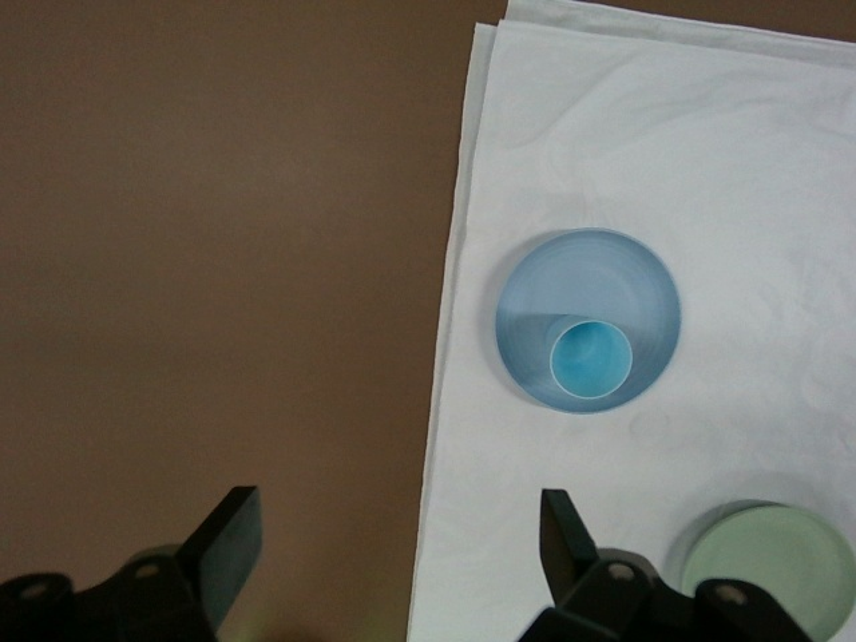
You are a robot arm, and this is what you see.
Give the distance from the end effector fingertips to the blue plate at (598, 274). (in millimetres) Tell me briefly.
Answer: The blue plate at (598, 274) lies roughly 449 mm from the fingertips.
